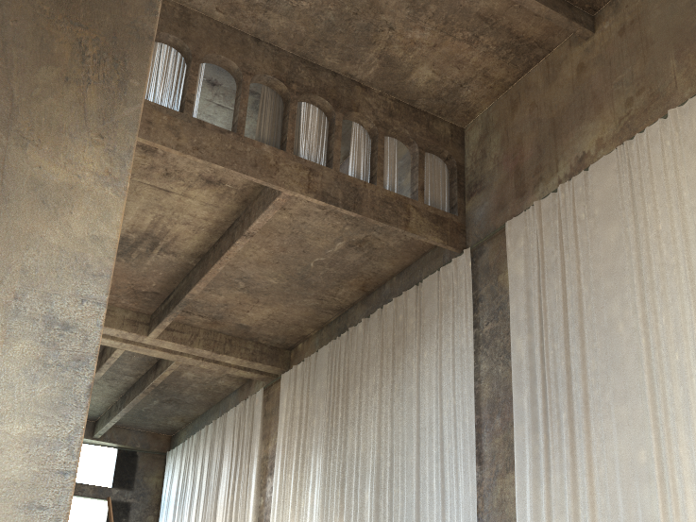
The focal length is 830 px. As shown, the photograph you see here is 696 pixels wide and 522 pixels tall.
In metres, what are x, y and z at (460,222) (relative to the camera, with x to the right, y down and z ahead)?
(2.07, -0.70, 15.29)

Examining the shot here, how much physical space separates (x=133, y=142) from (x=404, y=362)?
11734 millimetres

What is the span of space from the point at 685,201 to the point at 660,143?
1047 millimetres

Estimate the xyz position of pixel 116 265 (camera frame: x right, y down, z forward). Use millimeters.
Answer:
(-4768, 115, 17357)

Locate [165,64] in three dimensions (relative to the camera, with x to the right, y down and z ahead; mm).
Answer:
(-2923, -3136, 13787)

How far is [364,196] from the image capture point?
14.3 meters

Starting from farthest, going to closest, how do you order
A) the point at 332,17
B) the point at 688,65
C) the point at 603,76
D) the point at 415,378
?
the point at 415,378 → the point at 332,17 → the point at 603,76 → the point at 688,65

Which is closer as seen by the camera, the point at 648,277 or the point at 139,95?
the point at 139,95

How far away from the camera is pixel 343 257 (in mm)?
16594

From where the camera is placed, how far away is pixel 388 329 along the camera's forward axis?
1644 cm

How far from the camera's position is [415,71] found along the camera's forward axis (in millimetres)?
15092

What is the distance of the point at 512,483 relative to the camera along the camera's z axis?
12117mm

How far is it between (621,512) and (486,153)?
24.6ft

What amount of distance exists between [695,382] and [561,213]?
3879 millimetres

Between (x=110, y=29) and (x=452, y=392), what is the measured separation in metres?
10.4

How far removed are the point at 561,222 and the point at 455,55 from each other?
3.84m

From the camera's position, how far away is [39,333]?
3.65 meters

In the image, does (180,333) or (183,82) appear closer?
(183,82)

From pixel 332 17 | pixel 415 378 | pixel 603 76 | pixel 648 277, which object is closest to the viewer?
pixel 648 277

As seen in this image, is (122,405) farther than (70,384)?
Yes

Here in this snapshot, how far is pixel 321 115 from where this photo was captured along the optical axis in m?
15.1

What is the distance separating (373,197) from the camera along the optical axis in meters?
14.4

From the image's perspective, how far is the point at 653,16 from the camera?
12412 millimetres
